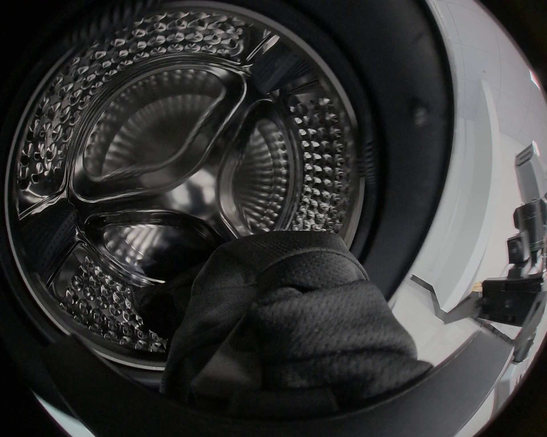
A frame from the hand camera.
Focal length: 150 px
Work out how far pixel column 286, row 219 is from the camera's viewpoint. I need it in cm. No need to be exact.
Close to 42 centimetres.
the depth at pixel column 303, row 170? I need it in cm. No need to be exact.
36 centimetres from the camera.
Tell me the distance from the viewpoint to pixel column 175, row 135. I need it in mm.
Pixel column 175, row 135 sits about 198 millimetres away.
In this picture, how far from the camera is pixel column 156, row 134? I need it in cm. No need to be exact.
18 centimetres from the camera.
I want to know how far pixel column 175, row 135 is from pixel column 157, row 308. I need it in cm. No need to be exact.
My estimate is 31 centimetres.
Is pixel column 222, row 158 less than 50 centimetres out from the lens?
Yes
